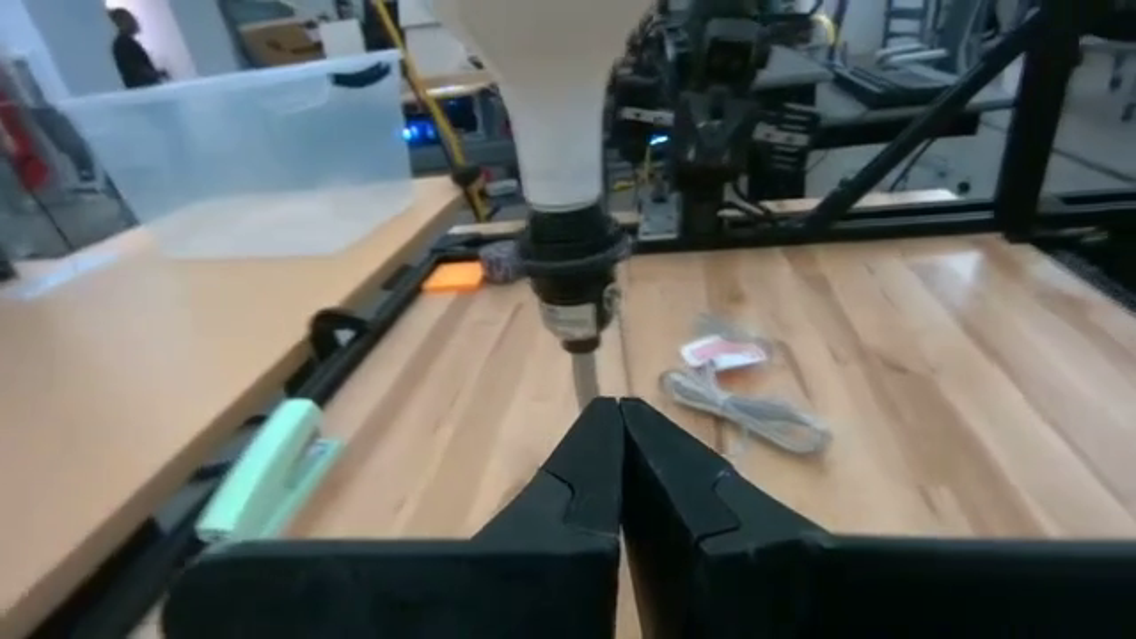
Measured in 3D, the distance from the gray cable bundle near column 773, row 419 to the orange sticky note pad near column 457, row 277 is 46.2 centimetres.
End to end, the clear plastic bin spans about 44.9 centimetres.
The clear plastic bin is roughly 27.4 centimetres across.
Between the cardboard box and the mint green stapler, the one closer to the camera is the mint green stapler.
